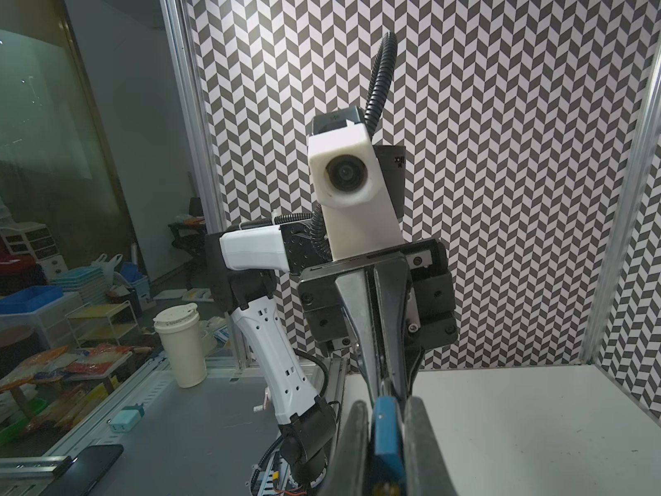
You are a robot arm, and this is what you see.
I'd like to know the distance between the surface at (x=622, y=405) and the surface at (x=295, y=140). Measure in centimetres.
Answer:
roughly 96.4 cm
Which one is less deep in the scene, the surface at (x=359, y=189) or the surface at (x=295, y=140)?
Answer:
Looks like the surface at (x=359, y=189).
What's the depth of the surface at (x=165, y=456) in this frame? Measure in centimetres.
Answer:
Somewhere near 59.8 cm.
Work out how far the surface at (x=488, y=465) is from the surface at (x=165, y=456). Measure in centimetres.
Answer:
Around 63.5 cm, point to point.
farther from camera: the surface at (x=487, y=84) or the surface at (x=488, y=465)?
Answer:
The surface at (x=487, y=84) is deeper.
